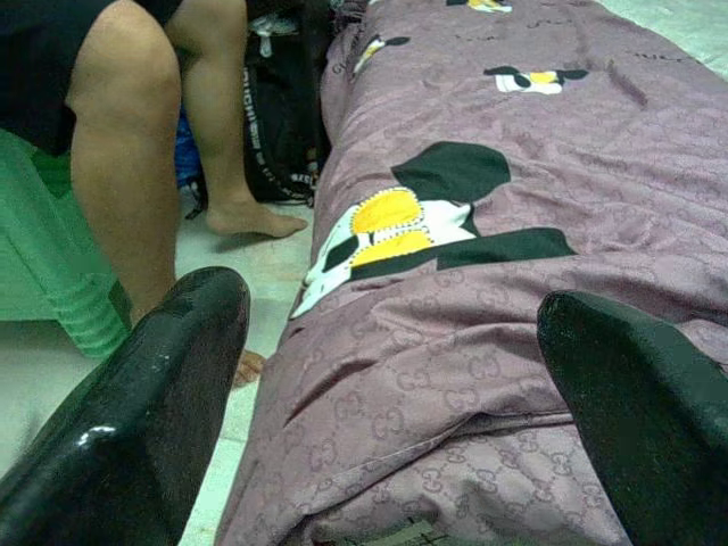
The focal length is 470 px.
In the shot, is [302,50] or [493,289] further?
[302,50]

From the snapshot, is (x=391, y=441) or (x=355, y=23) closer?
(x=391, y=441)

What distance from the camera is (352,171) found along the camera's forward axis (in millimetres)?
494

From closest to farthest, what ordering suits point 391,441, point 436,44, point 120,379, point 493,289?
point 120,379 → point 391,441 → point 493,289 → point 436,44

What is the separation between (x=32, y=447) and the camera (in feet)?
0.18

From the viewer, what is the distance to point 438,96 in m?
0.61

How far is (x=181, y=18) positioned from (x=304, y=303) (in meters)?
0.65

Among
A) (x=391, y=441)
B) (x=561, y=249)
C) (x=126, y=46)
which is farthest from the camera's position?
(x=126, y=46)

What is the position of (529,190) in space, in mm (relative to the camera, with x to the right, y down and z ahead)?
(143, -71, 400)

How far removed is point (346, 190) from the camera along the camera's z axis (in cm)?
47.6

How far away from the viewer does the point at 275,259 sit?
41.12 inches

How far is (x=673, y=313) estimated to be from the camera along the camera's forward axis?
0.789 feet

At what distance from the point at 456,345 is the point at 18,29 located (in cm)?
54.1

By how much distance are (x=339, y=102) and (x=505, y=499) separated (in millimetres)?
1073

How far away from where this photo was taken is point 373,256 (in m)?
0.35

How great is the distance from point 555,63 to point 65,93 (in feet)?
2.15

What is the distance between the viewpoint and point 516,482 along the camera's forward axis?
0.20m

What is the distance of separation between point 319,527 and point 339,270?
18.9 centimetres

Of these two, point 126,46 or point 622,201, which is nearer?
point 622,201

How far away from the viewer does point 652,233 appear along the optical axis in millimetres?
329

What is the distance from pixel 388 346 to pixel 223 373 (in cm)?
16.7

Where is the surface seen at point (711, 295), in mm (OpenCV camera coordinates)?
(182, 12, 241)

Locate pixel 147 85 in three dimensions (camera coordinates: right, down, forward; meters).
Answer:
(-0.245, -0.210, 0.520)
